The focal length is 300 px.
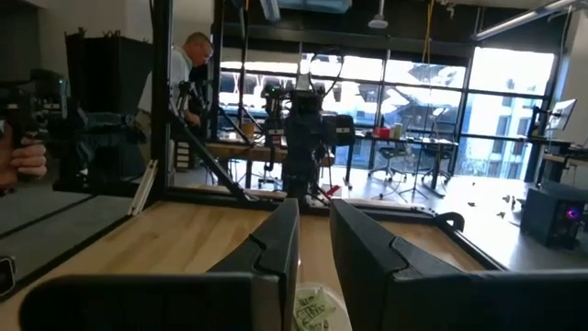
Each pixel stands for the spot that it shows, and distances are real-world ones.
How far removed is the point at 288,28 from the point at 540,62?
12.355ft

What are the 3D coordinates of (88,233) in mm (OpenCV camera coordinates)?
(-386, 129, 565)

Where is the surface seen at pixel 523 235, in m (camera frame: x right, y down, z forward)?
(2.482, 0.755, 3.173)

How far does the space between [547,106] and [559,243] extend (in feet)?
7.72

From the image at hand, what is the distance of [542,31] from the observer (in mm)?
4338

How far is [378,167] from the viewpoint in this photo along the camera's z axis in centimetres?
462.1

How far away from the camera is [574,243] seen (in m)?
2.91

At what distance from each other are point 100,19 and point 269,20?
2.28 meters

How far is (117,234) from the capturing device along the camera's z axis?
0.57 m

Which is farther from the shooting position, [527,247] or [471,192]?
[471,192]

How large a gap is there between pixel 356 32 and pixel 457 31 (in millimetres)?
1523

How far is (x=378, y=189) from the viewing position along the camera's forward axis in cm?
420.2

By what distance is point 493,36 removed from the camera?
4.43 m

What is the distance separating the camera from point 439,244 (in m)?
0.66

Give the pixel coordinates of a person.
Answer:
[188,64]

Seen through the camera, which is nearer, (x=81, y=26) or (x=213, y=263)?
(x=213, y=263)

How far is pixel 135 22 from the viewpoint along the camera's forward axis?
390.8 centimetres

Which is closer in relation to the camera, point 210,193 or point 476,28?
point 210,193
